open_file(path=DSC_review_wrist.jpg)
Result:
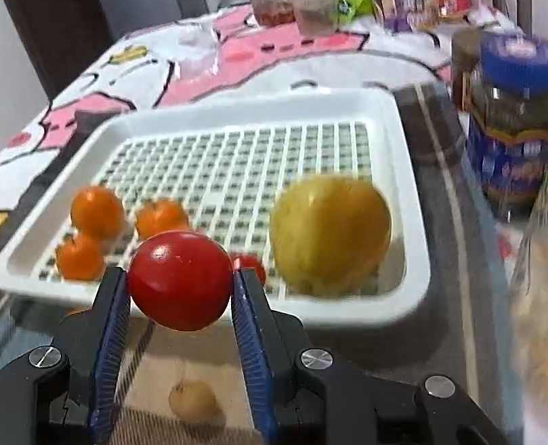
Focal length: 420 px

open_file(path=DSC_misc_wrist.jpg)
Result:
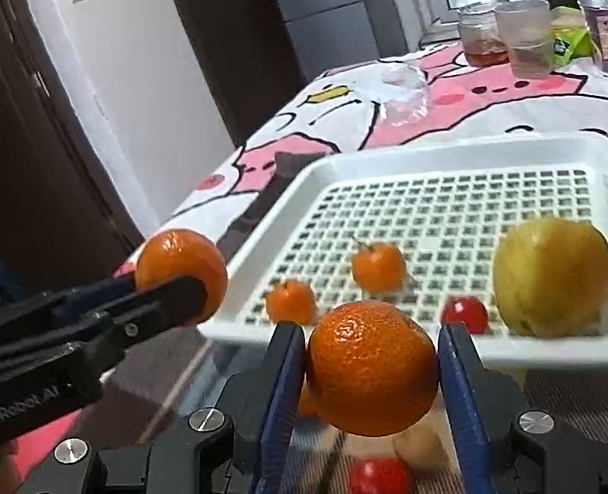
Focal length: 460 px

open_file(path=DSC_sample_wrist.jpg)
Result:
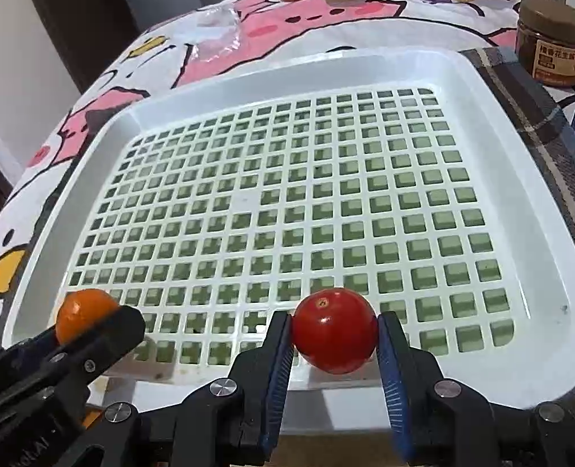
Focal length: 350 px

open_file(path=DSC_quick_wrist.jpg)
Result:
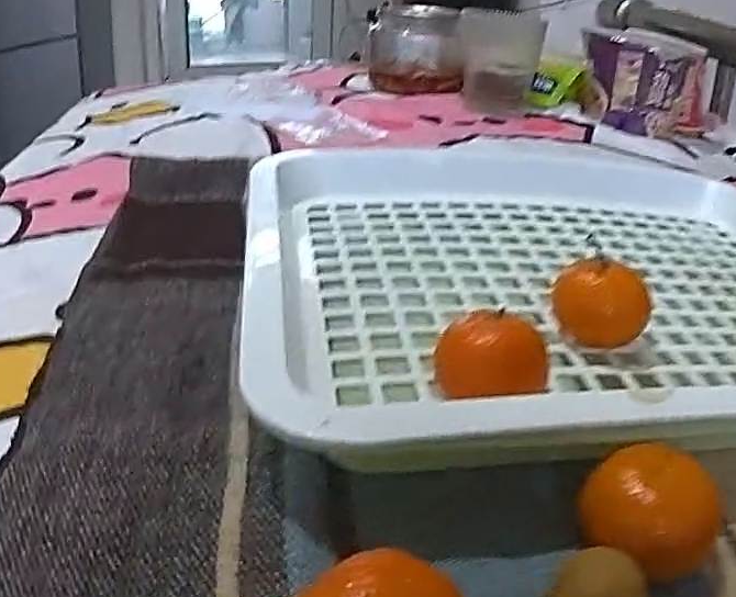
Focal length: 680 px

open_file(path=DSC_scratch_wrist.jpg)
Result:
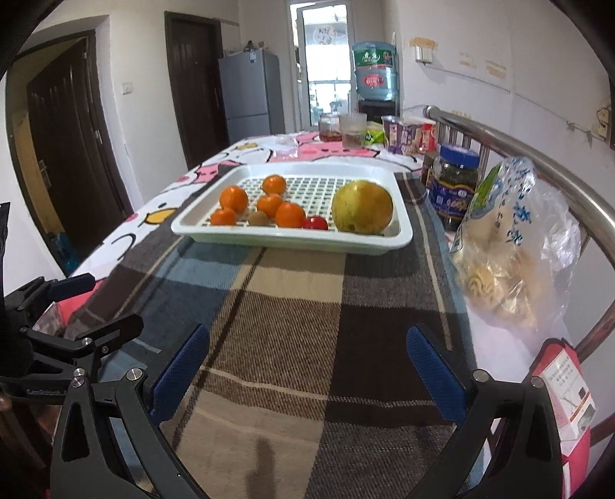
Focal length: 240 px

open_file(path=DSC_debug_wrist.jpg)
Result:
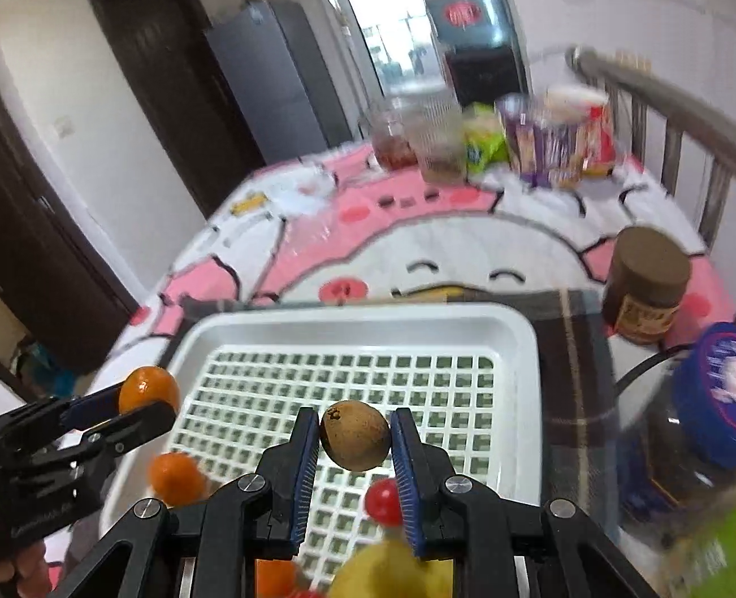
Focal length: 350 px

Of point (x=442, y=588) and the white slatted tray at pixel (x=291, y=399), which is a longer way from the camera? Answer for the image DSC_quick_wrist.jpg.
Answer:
white slatted tray at pixel (x=291, y=399)
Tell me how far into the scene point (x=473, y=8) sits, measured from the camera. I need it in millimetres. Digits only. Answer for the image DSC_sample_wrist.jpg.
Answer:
356
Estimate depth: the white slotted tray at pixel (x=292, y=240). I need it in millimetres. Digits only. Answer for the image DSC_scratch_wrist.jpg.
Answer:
251
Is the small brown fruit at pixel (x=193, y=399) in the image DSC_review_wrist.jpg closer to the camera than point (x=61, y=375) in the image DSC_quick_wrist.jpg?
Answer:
yes
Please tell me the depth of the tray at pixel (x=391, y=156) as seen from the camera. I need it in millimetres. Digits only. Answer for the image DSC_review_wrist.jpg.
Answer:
311
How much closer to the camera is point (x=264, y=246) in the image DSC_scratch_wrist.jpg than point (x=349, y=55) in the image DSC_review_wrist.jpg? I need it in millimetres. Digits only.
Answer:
241
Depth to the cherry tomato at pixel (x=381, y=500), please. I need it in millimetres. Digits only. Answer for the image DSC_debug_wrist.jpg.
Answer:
167
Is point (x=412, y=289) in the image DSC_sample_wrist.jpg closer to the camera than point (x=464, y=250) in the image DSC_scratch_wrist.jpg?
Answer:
yes
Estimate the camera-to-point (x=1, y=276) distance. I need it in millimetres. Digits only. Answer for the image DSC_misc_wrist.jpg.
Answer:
2280
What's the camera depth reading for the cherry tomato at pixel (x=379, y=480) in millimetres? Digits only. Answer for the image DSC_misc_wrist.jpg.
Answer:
204
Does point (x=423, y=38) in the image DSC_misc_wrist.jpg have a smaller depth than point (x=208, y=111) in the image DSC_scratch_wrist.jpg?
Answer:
no
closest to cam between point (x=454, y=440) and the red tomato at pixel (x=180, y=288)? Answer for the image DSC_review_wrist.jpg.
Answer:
point (x=454, y=440)
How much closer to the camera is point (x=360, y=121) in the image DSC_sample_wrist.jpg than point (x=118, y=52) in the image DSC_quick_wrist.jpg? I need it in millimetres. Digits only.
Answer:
2364
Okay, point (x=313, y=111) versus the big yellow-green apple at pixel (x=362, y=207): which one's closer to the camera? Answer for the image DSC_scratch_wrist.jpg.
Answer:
big yellow-green apple at pixel (x=362, y=207)
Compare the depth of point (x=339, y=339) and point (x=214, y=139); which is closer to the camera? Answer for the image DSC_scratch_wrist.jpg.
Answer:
point (x=339, y=339)
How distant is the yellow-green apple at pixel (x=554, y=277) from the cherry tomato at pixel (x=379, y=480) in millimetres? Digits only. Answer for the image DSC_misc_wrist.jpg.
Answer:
134
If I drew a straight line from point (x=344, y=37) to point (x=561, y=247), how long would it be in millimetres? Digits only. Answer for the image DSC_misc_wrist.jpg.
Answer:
2408
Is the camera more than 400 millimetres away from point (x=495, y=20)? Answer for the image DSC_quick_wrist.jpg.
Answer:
yes
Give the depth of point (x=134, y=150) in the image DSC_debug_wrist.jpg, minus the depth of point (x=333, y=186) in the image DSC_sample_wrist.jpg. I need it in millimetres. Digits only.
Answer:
1157
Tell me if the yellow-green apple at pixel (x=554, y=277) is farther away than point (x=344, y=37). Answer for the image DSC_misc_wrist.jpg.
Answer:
no
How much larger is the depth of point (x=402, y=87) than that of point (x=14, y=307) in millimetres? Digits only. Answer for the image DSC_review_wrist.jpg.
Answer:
136
